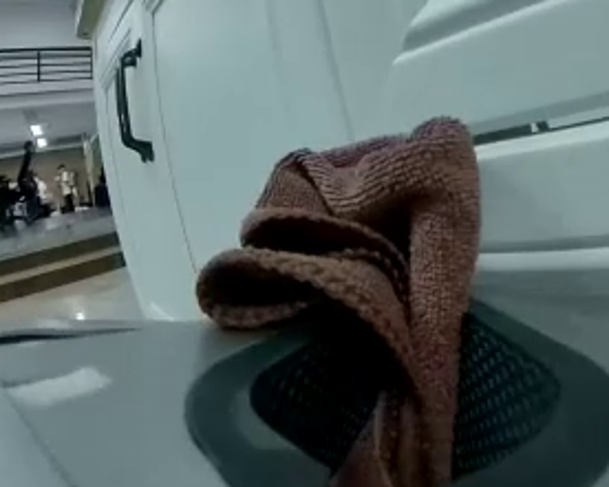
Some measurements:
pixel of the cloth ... (374, 241)
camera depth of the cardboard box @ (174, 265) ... not in view
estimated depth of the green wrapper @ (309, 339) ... not in frame
